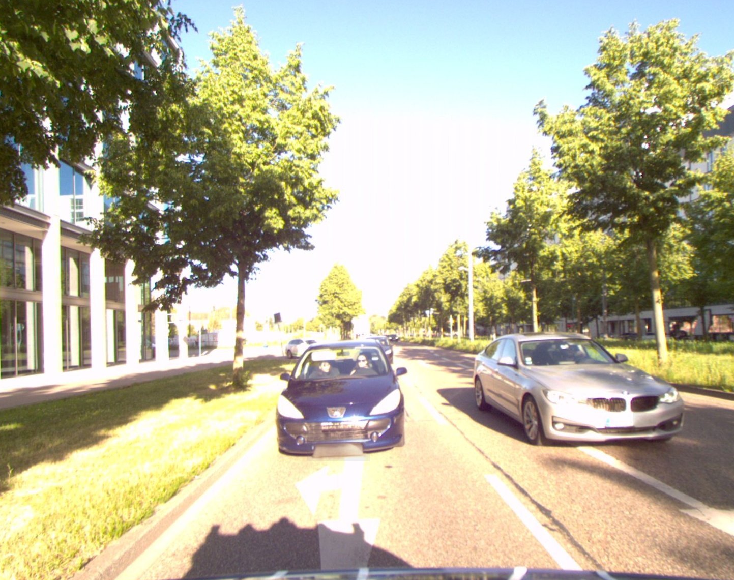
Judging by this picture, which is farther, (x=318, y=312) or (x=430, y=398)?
(x=318, y=312)

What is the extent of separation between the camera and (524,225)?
2227cm

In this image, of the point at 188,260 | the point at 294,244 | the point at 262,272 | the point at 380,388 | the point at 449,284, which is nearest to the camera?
the point at 380,388

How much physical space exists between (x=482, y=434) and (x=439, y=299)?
4640cm

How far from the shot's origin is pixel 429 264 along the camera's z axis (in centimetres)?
6494

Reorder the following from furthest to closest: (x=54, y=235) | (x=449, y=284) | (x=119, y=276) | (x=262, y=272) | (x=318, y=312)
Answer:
(x=318, y=312), (x=449, y=284), (x=119, y=276), (x=54, y=235), (x=262, y=272)

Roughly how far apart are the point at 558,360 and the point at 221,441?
5719 millimetres

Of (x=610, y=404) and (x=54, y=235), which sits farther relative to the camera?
(x=54, y=235)

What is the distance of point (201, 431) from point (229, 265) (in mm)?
9782

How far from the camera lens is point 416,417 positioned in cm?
897

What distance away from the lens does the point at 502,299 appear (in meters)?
70.7

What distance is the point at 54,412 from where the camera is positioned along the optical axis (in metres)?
10.2

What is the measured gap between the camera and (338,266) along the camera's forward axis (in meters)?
54.0

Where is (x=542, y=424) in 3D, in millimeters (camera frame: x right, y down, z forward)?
(2269, 1747, 5863)

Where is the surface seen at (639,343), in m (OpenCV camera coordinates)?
(19.06, 3.80, 32.43)

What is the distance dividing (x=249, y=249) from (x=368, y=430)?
899 cm

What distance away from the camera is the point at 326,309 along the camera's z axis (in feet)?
145

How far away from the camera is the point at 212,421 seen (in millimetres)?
8561

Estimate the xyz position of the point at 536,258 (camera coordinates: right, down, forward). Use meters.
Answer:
(9.49, -1.65, 26.30)

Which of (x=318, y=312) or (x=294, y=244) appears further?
(x=318, y=312)

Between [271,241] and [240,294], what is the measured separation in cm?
188

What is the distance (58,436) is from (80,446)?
51.5 inches

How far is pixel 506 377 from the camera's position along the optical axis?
7.31 meters
